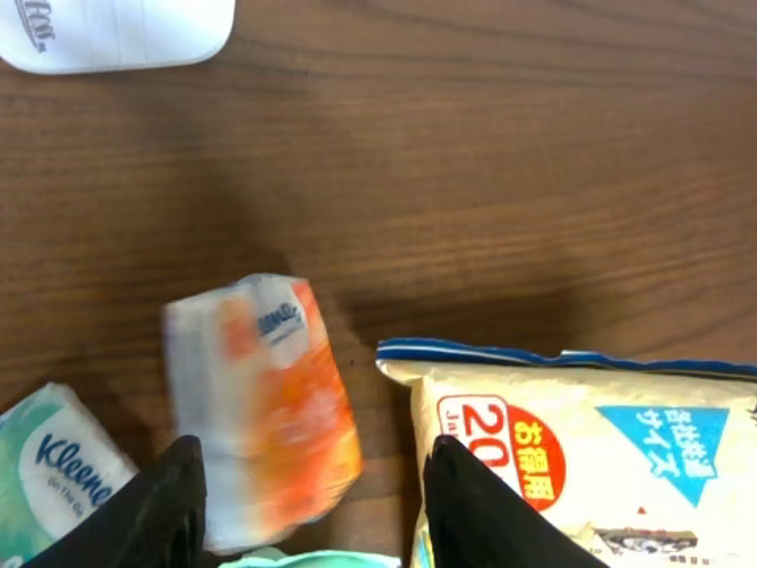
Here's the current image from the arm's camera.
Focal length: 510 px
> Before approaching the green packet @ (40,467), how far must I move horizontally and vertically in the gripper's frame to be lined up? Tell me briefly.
Shift 7.0 cm to the left and 2.9 cm down.
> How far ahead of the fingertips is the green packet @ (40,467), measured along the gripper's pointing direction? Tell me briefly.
The green packet @ (40,467) is 2.8 cm ahead.
